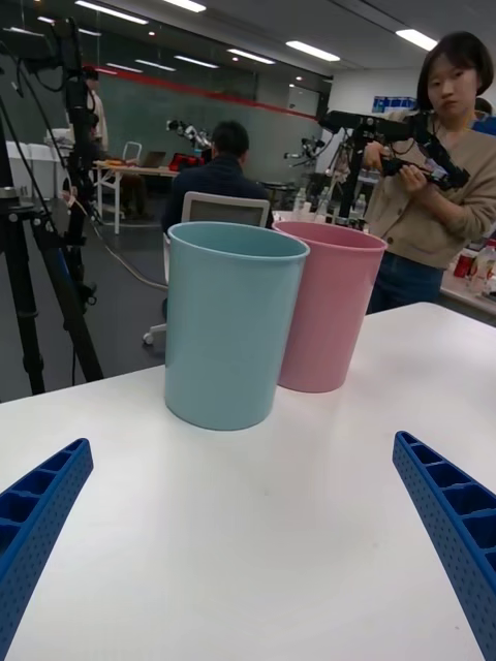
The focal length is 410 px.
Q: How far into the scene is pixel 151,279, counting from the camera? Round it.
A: 327 cm
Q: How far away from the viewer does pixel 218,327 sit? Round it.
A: 42 cm
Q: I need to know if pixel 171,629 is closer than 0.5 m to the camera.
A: yes
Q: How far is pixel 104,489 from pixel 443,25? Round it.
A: 579 cm
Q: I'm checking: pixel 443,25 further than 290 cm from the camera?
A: yes
